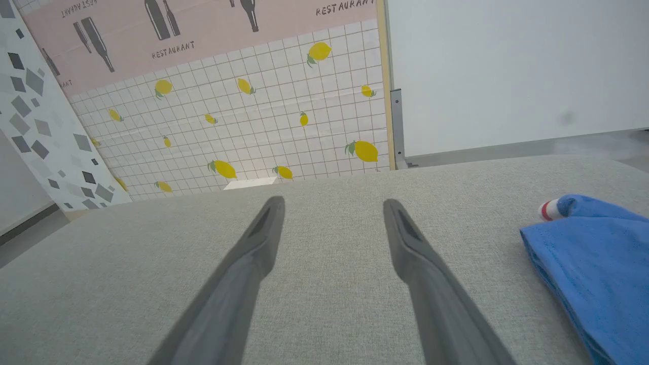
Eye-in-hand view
How far back from the lens is the garment @ (593, 264)? Answer: 17.8 cm.
How far back from the lens is the surface at (495, 194)? Answer: 31.3 cm.
How far back from the lens is the surface at (505, 220)? Answer: 26.7 cm.
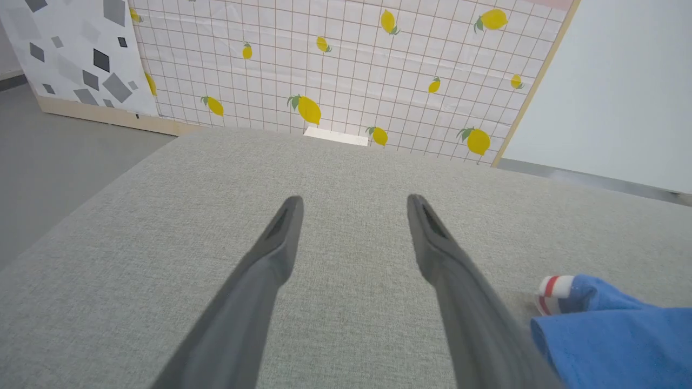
How far back from the lens is the surface at (214, 198)? Answer: 27.6 cm.
How far back from the lens is the red-striped cuff @ (554, 286)? Answer: 19.0 cm.
How far back from the lens is the surface at (507, 34)? Answer: 71.4 cm.
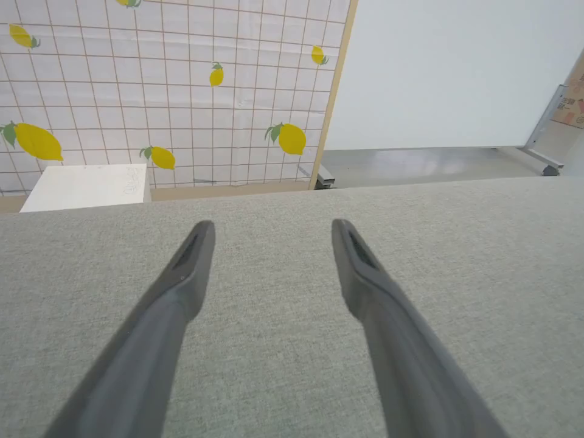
How far back from the lens is the bench @ (542, 274)? Answer: 24.5 cm.
How far back from the lens is the surface at (183, 138)? Answer: 68.8 cm.
How far back from the lens is the surface at (326, 198)? Answer: 30.0 cm.
